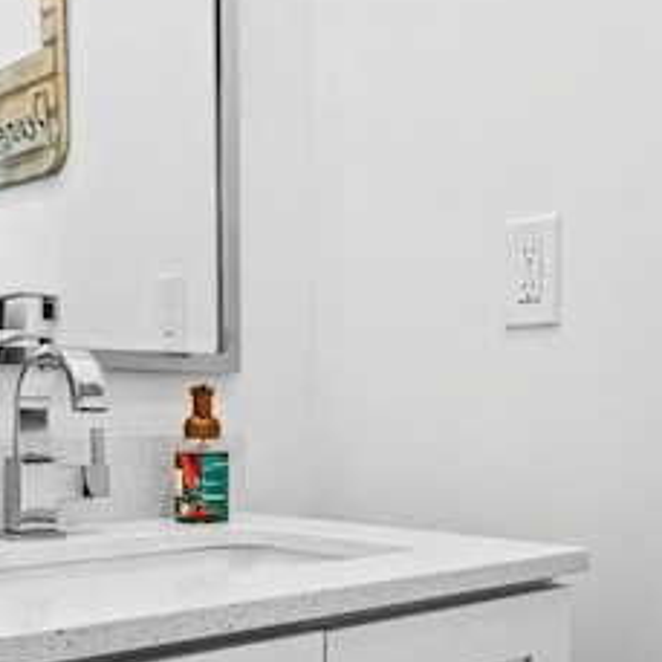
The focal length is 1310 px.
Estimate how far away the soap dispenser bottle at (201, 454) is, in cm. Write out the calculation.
Endpoints: (201, 383), (201, 524)
Actual span ≈ 16.1 cm
Span in the image = 524 - 383 = 141 px
Distance from the camera = focal length * actual span / span in the image = 1310 * 16.1 / 141 = 149.6 cm
